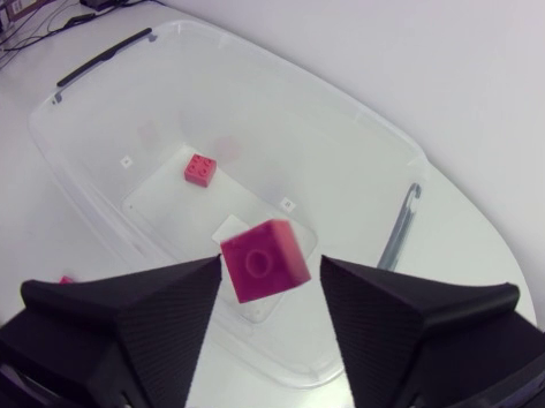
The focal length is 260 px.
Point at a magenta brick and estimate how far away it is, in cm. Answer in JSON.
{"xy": [263, 255], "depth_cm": 11.4}
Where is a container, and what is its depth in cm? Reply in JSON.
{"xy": [194, 92], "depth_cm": 27.2}
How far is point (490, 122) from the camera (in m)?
0.313
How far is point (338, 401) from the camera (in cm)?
22.8
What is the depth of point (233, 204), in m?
0.326
